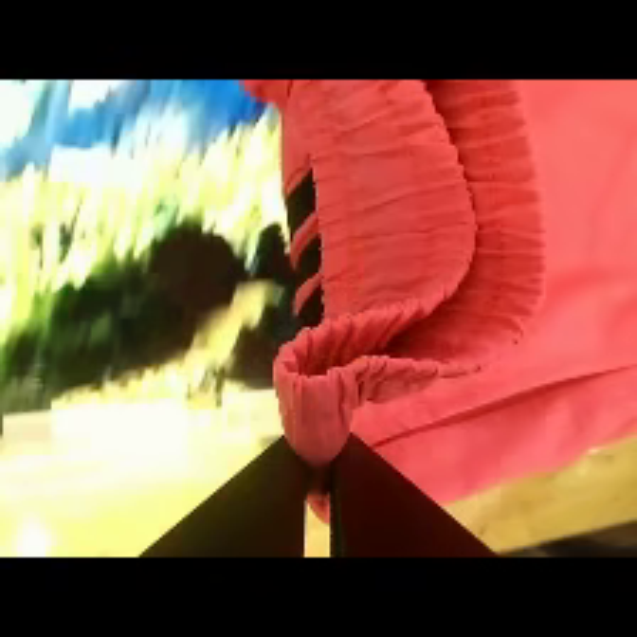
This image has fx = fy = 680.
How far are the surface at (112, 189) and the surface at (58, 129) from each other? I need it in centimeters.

Around 2.3 centimeters.

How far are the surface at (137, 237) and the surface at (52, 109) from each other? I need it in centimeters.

Around 4.5 centimeters.

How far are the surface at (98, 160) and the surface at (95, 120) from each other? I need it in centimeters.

Around 1.2 centimeters.

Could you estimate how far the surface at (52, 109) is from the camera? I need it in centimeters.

Around 20.1 centimeters.

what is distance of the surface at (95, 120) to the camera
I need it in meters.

Around 0.206 meters.

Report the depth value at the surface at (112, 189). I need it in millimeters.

Around 212 millimeters.

